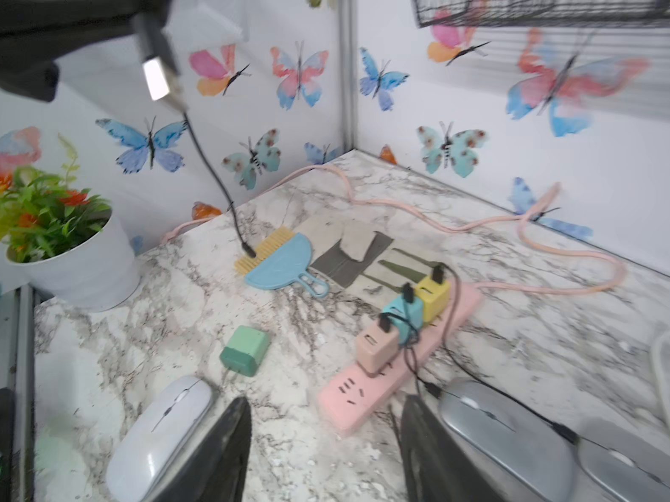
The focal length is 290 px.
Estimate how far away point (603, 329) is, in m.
0.334
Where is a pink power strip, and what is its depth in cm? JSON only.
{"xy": [354, 393], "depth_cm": 28.7}
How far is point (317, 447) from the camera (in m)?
0.281
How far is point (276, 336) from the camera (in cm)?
37.4
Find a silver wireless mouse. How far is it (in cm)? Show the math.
Location: (495, 425)
Endpoints: (493, 460), (530, 412)
Size in pixels = √((530 − 493)² + (460 − 412)²) = 61 px
Physical size ≈ 5.5 cm
Depth = focal length × physical size / size in pixels = 290 × 5.5 / 61 = 26.1 cm
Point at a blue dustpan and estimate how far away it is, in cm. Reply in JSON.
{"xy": [283, 269], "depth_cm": 44.7}
